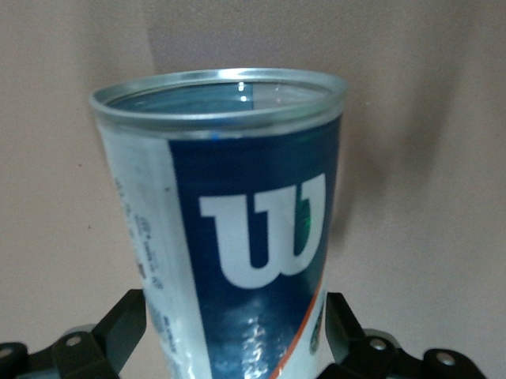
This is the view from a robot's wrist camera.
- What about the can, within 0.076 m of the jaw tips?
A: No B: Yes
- A
